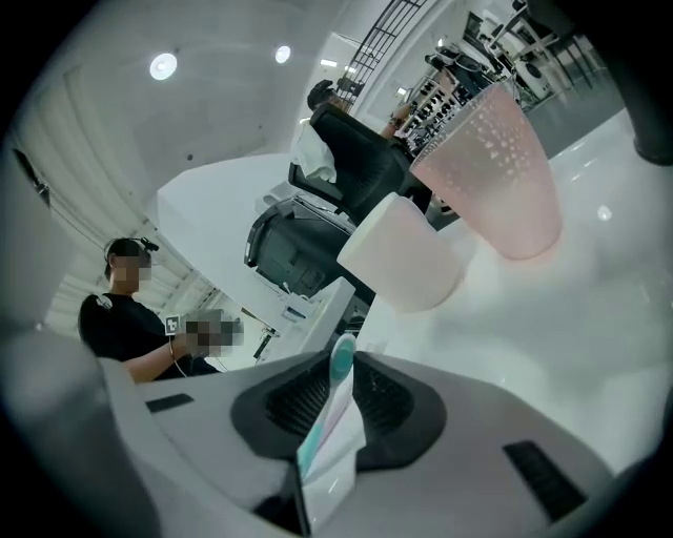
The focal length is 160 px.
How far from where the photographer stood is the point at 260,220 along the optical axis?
84.5 centimetres

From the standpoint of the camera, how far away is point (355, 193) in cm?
76.3

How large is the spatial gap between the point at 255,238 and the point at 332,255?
49.2 centimetres

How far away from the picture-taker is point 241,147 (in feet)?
12.97

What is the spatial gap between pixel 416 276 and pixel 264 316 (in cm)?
120.2

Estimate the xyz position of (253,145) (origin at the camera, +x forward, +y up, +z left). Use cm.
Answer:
(426.6, 447.3, 300.9)

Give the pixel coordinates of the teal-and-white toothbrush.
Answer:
[326, 420]

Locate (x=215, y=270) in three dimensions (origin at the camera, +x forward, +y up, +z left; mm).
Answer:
(1052, 23, 972)

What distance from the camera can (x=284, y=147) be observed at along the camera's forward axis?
4.78 meters

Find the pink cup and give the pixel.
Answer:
(494, 173)

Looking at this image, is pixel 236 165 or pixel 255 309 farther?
pixel 236 165

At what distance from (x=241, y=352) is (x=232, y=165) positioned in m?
4.09

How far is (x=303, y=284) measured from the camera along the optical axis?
3.429ft

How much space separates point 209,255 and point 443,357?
1490 mm

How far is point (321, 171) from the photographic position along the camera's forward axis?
21.51 inches

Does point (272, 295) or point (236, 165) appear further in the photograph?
point (236, 165)

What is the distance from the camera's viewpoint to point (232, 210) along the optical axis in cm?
196.8

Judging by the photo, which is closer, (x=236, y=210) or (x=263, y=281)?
(x=263, y=281)

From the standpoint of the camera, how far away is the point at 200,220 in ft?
5.53

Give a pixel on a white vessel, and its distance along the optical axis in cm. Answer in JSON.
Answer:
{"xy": [400, 252], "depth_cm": 11.4}
